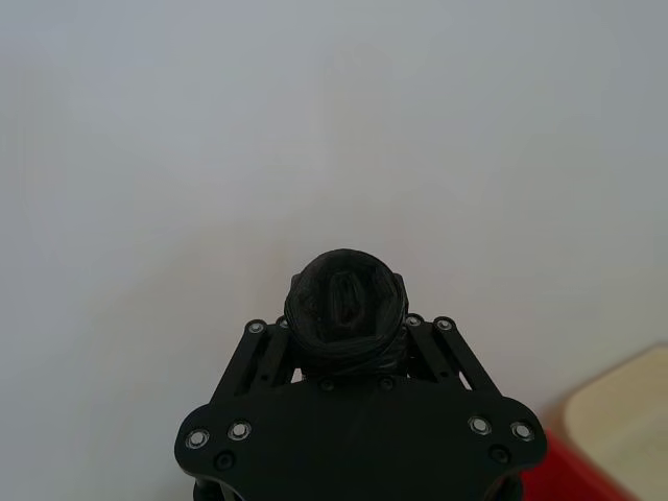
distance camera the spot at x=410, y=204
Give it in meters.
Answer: 0.278 meters
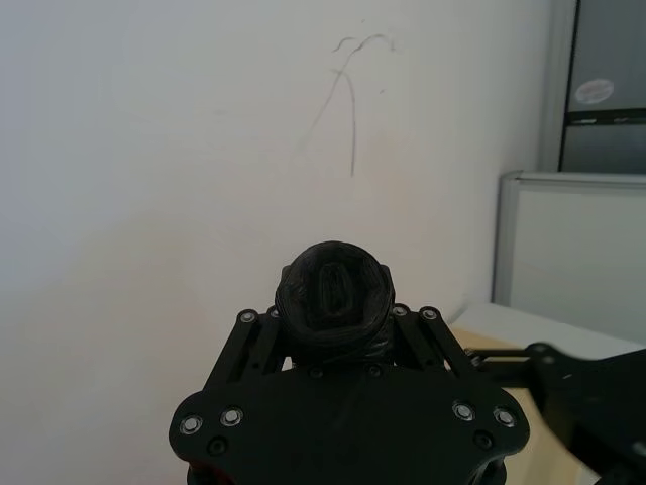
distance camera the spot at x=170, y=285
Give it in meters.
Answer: 0.308 meters
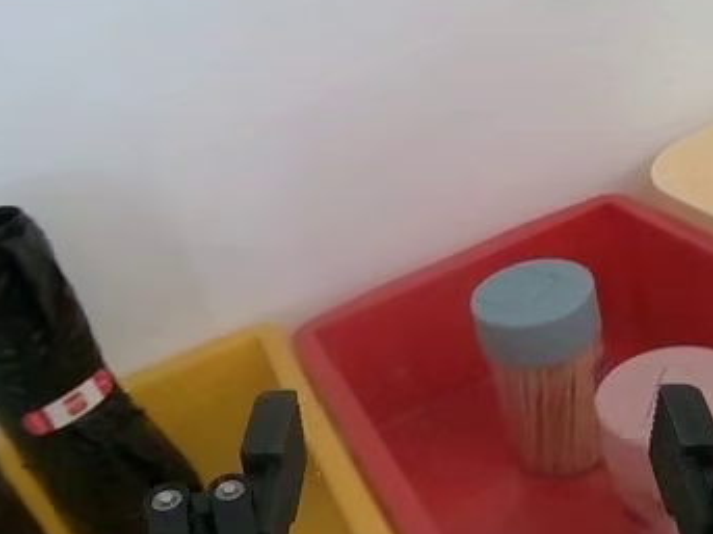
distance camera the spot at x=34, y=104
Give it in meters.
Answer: 0.344 meters
